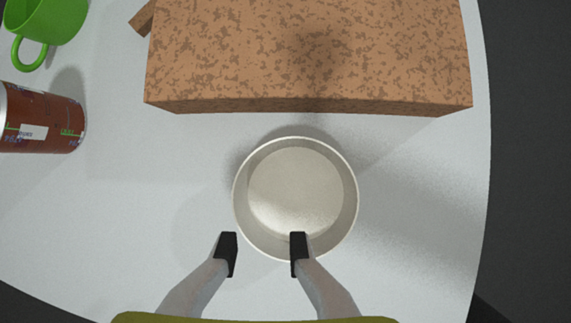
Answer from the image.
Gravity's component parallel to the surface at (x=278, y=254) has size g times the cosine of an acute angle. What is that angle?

about 3°

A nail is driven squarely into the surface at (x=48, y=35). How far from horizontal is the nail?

about 4°

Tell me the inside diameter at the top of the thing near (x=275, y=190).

about 0.097 meters

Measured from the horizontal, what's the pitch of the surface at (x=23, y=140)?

about 90°

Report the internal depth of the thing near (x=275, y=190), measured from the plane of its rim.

about 0.039 meters

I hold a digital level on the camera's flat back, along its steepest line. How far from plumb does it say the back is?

about 87°

